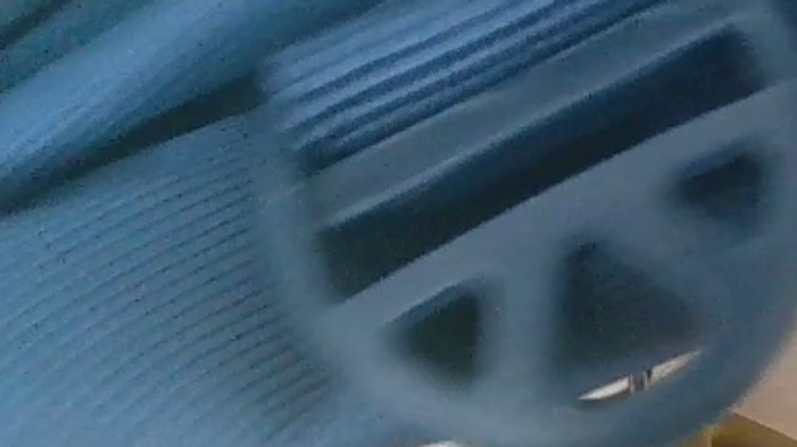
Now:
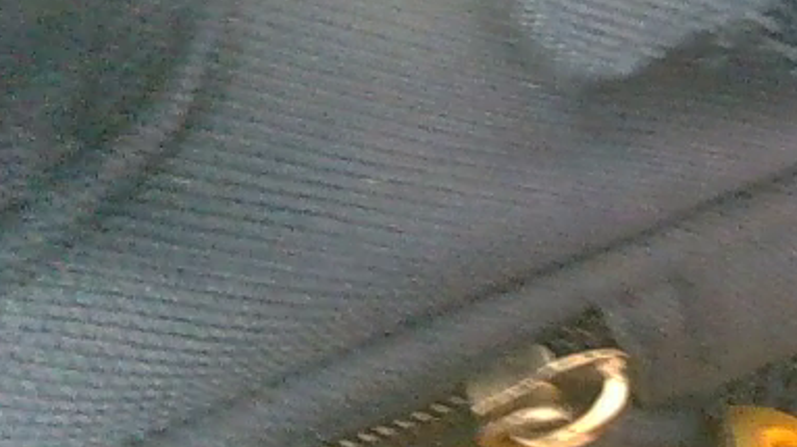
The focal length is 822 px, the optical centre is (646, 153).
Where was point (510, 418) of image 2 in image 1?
moved
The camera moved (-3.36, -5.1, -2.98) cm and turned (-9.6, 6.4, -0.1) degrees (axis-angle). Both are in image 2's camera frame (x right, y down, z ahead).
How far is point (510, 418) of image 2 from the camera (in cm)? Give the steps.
Match in image 1: it moved, so can't triangulate
Depth by eye ≈ 6.9 cm
